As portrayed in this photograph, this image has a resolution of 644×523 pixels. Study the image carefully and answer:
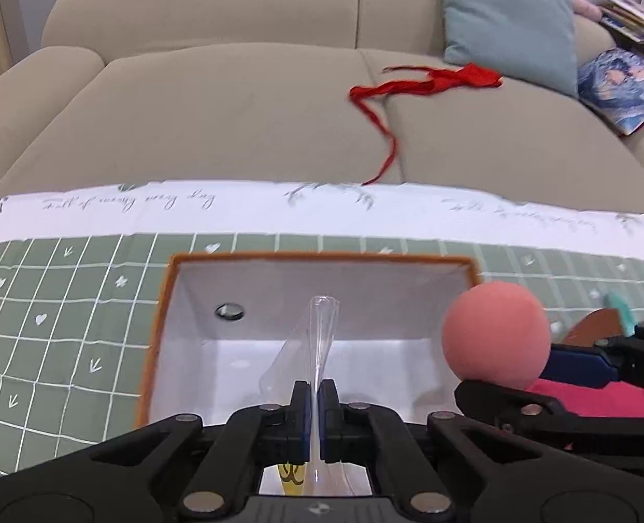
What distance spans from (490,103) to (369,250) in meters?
0.51

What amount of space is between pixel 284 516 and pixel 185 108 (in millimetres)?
689

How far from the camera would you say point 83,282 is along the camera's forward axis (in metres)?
0.35

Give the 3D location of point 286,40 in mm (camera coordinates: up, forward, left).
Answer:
(597, 912, 91)

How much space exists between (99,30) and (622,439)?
1.27 meters

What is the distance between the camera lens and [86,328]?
1.049 ft

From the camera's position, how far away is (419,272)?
0.27 m

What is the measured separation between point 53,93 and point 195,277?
79.8cm

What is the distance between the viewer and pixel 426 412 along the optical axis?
0.29 meters

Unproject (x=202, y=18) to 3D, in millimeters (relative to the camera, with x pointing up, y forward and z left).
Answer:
(664, 856, 315)

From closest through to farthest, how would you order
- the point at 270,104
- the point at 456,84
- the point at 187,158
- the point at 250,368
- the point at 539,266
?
the point at 250,368 → the point at 539,266 → the point at 187,158 → the point at 270,104 → the point at 456,84

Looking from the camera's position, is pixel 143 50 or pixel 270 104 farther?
pixel 143 50

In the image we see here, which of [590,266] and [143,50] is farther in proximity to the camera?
[143,50]

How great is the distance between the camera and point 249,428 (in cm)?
8.4

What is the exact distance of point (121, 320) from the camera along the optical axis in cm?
32.9

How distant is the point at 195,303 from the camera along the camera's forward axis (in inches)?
10.98

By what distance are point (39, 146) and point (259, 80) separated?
17.56 inches

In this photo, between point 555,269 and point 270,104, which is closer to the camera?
point 555,269

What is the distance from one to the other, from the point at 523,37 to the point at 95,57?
3.809 feet

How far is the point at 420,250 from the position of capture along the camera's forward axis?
16.47 inches

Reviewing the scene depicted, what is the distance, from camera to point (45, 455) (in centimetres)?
23.3

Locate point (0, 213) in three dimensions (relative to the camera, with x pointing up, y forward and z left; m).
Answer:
(0.088, 0.433, 0.487)

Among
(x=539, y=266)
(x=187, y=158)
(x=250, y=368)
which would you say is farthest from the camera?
(x=187, y=158)
